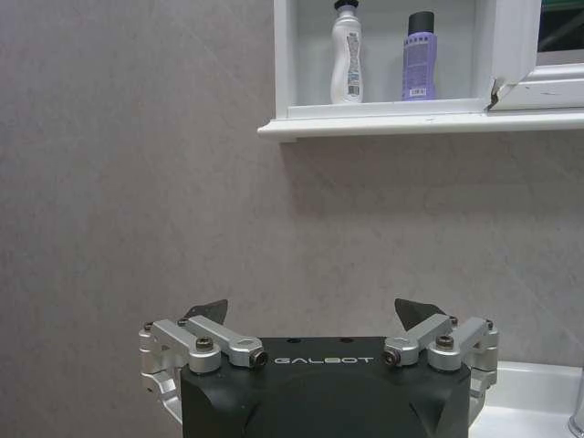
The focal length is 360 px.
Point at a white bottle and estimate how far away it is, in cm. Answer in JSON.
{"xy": [346, 51], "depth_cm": 48.9}
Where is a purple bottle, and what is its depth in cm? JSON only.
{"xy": [420, 55], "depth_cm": 47.1}
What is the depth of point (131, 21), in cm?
61.4
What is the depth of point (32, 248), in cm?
71.8
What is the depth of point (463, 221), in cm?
55.7
